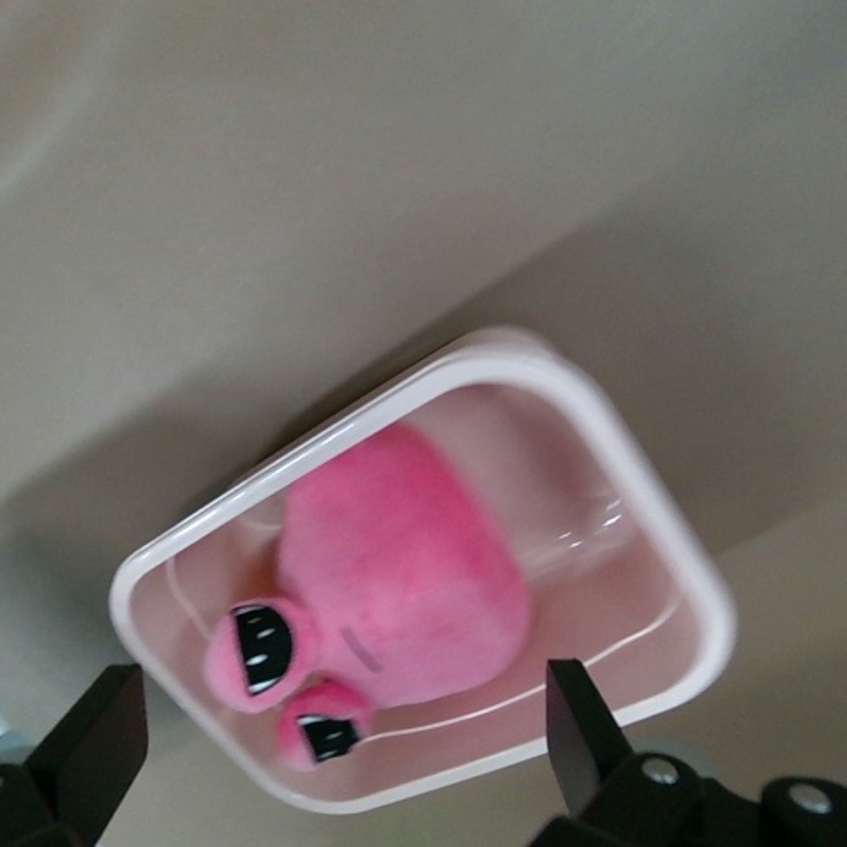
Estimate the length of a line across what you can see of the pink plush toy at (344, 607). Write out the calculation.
Physical span ≈ 18.9 cm
Endpoints: (210, 688), (492, 520)
Span in pixels = √((492 - 210)² + (688 - 520)²) = 328 px
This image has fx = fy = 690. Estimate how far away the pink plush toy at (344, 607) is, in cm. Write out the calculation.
Depth = focal length × physical span / span in pixels = 690 × 18.9 / 328 = 39.8 cm
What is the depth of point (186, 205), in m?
0.449
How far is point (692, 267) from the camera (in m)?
0.410
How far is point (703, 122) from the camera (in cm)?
37.7
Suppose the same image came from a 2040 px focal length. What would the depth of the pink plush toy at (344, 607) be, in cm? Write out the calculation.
Depth = focal length × physical span / span in pixels = 2040 × 18.9 / 328 = 117.5 cm
